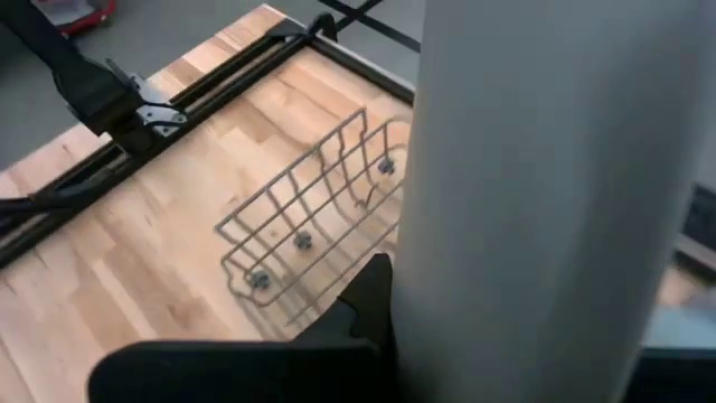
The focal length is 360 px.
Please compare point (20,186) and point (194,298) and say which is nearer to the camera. point (194,298)
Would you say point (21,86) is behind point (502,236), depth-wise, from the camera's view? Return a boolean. true
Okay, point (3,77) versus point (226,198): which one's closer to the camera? point (226,198)
